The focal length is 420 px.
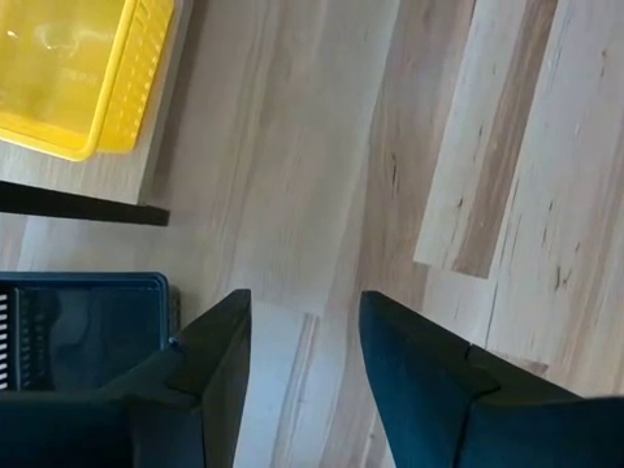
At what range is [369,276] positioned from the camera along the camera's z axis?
26.7 cm

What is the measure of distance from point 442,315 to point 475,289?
2.5 cm

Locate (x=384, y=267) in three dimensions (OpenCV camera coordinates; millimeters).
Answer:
(44, 21, 266)

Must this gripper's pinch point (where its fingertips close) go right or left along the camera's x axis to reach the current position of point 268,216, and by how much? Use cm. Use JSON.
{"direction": "left", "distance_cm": 2.9}

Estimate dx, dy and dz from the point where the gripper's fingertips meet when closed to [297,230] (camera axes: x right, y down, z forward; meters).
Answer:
(-0.010, -0.022, 0.161)

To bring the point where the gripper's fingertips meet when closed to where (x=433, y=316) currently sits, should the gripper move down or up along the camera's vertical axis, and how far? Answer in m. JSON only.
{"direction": "down", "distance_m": 0.030}

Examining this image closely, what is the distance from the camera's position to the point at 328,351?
0.268m

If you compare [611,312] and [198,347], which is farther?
[611,312]

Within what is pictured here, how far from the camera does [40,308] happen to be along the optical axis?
284mm

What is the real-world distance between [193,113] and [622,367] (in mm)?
302

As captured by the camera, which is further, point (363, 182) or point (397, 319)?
point (363, 182)

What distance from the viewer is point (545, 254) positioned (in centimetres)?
25.9

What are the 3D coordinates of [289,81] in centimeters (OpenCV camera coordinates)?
(-1.5, -9.9, 27.2)

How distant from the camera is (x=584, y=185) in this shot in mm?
258

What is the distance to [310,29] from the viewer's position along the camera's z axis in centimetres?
27.2

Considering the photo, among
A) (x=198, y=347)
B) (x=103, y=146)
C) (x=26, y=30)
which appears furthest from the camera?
(x=26, y=30)

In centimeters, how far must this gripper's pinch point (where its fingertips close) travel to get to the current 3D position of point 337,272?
15.9

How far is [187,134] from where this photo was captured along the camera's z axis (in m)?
0.278

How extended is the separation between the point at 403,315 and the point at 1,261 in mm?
317

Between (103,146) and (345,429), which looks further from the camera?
(345,429)

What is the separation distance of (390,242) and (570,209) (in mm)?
104

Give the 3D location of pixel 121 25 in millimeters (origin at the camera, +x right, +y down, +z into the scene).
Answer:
(-83, -91, 177)

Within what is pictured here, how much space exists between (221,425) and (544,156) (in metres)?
0.256

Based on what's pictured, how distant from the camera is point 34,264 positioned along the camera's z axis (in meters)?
0.286

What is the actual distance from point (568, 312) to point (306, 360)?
0.518ft

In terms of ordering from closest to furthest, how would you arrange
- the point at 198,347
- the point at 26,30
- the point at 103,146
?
the point at 198,347
the point at 103,146
the point at 26,30

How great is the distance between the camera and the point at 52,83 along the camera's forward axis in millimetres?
246
